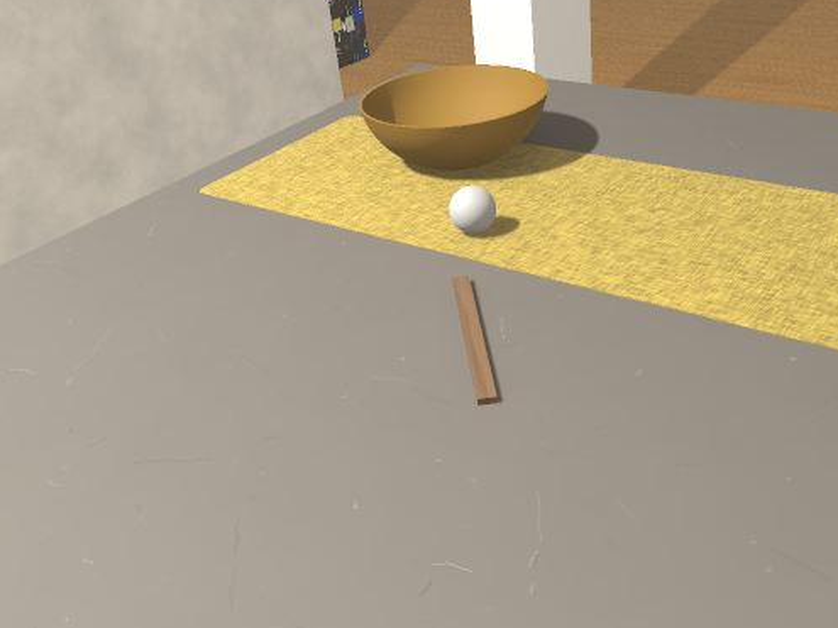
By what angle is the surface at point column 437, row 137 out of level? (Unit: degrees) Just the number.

71

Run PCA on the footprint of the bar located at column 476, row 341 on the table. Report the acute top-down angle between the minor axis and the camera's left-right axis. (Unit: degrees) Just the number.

0

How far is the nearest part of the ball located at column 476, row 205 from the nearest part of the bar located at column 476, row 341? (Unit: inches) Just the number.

3

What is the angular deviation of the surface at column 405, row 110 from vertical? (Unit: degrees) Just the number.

35

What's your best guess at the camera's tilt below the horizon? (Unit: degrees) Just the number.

30

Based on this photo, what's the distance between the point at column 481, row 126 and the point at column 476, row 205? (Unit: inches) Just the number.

4

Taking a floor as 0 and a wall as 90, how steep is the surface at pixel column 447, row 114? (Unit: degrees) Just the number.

45

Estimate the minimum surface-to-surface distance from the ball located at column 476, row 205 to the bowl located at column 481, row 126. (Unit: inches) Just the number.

3

